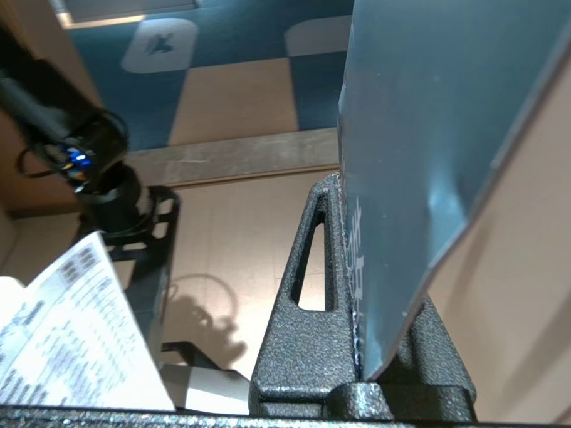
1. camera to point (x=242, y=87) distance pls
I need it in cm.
194.8
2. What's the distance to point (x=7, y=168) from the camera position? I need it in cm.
129.3
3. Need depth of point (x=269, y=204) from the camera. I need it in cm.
139.5
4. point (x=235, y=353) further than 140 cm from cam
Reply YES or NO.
NO
